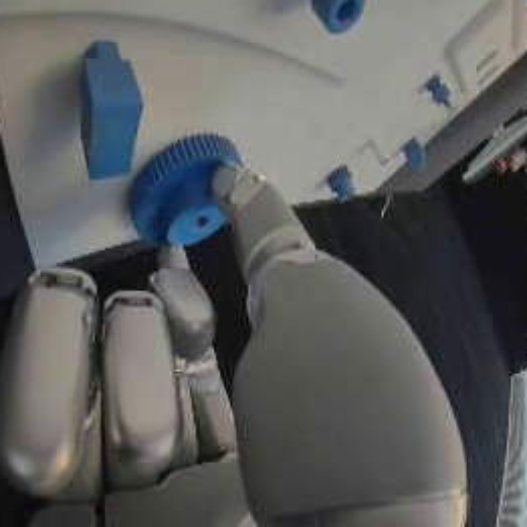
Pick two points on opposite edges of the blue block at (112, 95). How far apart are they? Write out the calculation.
Real size ≈ 3.1 cm
Endpoints: (112, 41), (112, 176)
Size in pixels = 176 - 41 = 135 px
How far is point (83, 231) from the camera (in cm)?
11.8
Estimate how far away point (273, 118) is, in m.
0.12
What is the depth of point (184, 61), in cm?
7.3
